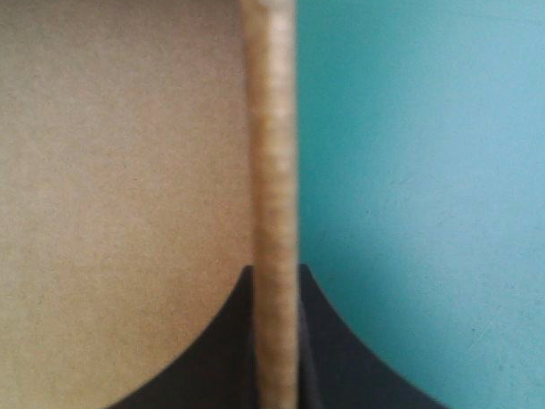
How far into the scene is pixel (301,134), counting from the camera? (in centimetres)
39.9 centimetres, roughly.

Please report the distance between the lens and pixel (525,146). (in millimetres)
That's 337 millimetres.

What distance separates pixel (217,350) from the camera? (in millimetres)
Depth: 79 millimetres.

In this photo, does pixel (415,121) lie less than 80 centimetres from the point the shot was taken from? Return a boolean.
true

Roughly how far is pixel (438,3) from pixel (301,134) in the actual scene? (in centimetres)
Around 17.1 centimetres.

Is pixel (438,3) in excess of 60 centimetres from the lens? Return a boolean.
false

